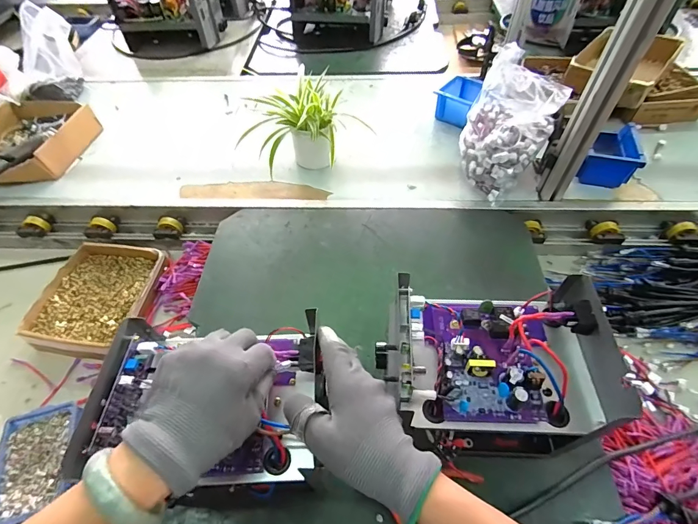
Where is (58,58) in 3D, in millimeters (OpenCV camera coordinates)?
(-800, -561, 1023)

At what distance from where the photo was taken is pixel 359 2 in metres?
1.161

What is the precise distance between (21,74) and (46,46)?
0.445 ft

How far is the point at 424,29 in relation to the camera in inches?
47.58

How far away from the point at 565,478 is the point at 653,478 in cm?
15.3

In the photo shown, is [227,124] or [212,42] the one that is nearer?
[227,124]

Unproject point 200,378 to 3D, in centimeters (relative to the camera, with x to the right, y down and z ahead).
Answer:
(-11.3, 8.9, 28.2)

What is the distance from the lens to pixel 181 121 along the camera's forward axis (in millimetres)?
1010

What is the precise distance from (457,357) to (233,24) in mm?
1396

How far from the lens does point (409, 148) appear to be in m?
0.874

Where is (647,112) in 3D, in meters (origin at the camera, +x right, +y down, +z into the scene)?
(0.675, -0.337, 0.839)

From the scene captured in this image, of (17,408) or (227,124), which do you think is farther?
(227,124)

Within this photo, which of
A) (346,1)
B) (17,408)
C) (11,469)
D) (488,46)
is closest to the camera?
(11,469)

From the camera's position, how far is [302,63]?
45.85 inches

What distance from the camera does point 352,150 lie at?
0.853m

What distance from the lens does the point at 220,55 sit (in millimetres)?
1179

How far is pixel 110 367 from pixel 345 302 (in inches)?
13.57

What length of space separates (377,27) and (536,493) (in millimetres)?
1216

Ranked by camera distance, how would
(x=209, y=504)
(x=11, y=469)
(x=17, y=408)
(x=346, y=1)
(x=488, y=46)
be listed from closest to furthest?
(x=209, y=504) → (x=11, y=469) → (x=17, y=408) → (x=488, y=46) → (x=346, y=1)

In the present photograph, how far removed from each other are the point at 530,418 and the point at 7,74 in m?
1.456

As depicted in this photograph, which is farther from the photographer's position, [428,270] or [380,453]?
[428,270]

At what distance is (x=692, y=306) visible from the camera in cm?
65.3

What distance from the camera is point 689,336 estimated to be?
0.631 m
